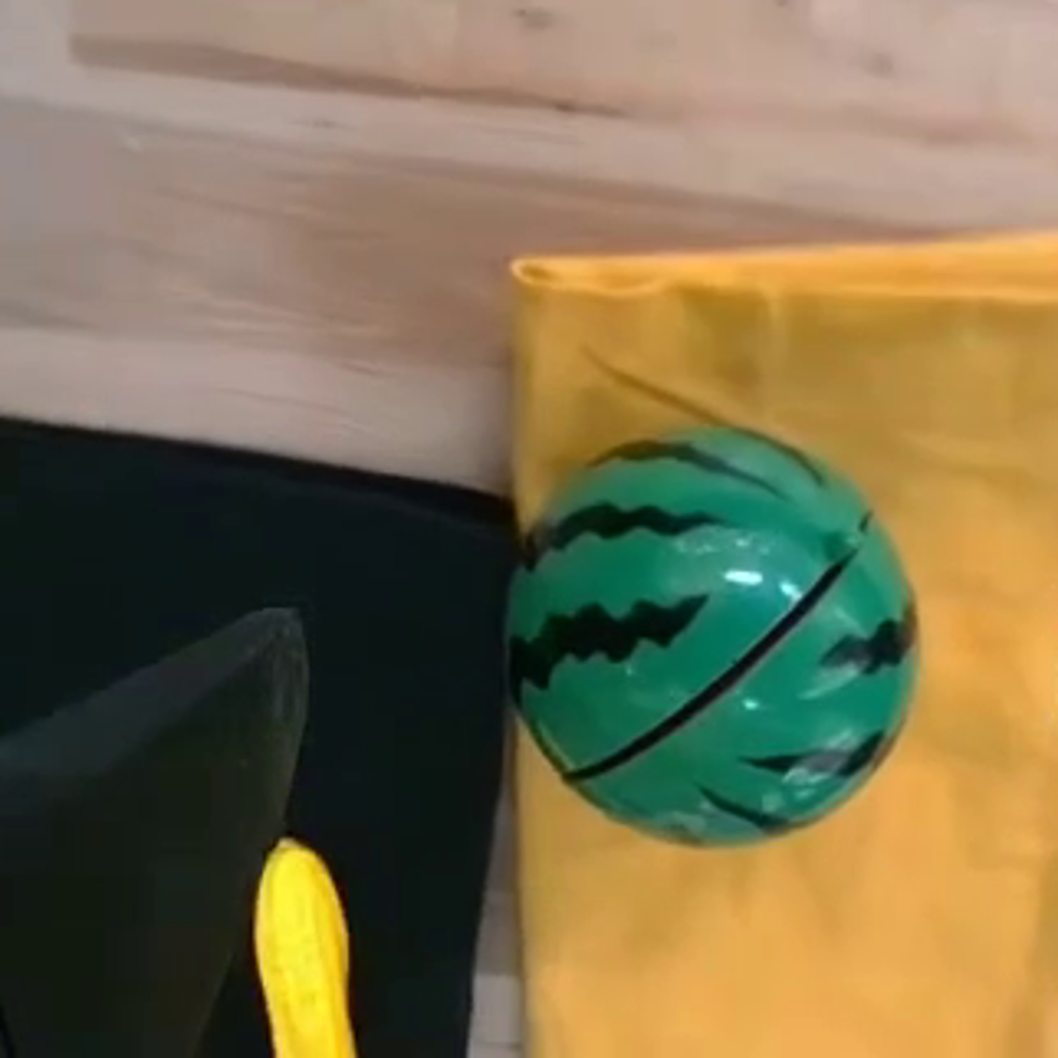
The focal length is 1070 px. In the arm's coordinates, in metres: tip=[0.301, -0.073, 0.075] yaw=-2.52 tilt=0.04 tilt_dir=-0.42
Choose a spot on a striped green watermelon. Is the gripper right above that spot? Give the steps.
Striped green watermelon: at (711, 632)
Going straight down, the gripper lands at: (686, 534)
Offset right in the image ≈ 0.002 m
Offset up in the image ≈ -0.010 m
Image right, in the arm's axes = (cos(yaw), sin(yaw)) = (cos(-2.52), sin(-2.52)) = (-0.813, -0.582)
Image up, in the arm's axes = (-sin(yaw), cos(yaw)) = (0.582, -0.813)
Move = offset right × image right + offset up × image up = 0.002 × (-0.813, -0.582) + (-0.010) × (0.582, -0.813) = (-0.007, 0.007) m
Goal = tip + move = (0.301, -0.073) + (-0.007, 0.007) = (0.294, -0.066) m
Length of the move = √((-0.007)² + 0.007²) = 0.010 m
Lined up (within 0.02 m)? 0.010 < 0.02, so yes
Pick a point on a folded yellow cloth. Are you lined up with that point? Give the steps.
Folded yellow cloth: at (974, 435)
Going straight down, the gripper lands at: (686, 534)
Offset right in the image ≈ 0.053 m
Offset up in the image ≈ -0.002 m
Image right, in the arm's axes = (cos(yaw), sin(yaw)) = (cos(-2.52), sin(-2.52)) = (-0.813, -0.582)
Image up, in the arm's axes = (-sin(yaw), cos(yaw)) = (0.582, -0.813)
Move = offset right × image right + offset up × image up = 0.053 × (-0.813, -0.582) + (-0.002) × (0.582, -0.813) = (-0.044, -0.029) m
Goal = tip + move = (0.301, -0.073) + (-0.044, -0.029) = (0.257, -0.102) m
Length of the move = √((-0.044)² + (-0.029)²) = 0.053 m
Lined up (within 0.02 m)? 0.053 ≥ 0.02, so no
